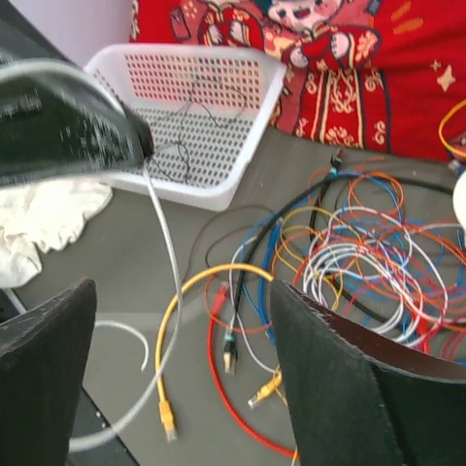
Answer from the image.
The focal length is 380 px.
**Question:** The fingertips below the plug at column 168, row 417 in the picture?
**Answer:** No.

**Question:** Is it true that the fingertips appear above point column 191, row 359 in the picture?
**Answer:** Yes.

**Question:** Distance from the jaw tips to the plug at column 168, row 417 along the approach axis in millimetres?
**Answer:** ~39mm.

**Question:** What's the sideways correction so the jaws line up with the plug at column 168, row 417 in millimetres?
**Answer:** Left 23mm.

